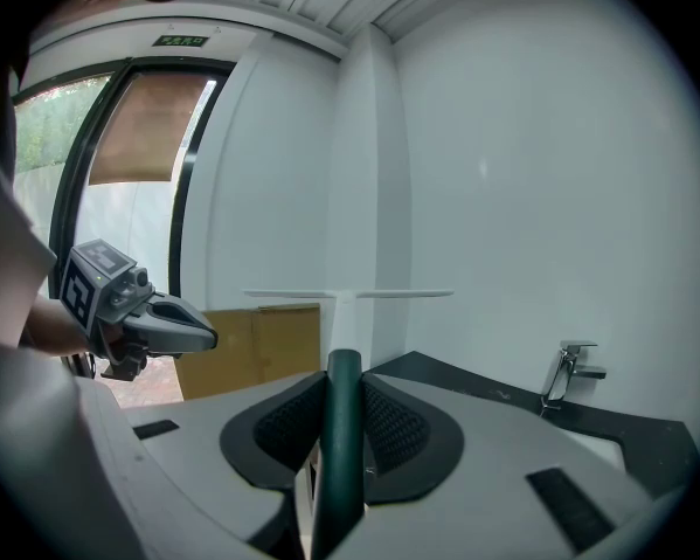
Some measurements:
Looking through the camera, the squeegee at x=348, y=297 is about 15.0 cm away.
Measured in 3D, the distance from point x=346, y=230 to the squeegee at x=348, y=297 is 57.9 cm.
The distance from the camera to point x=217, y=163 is 54.4 cm.
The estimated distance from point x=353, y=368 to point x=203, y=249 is 73.6 cm.
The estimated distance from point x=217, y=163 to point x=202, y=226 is 27.0 cm.
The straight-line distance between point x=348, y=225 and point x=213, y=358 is 73.5 cm.
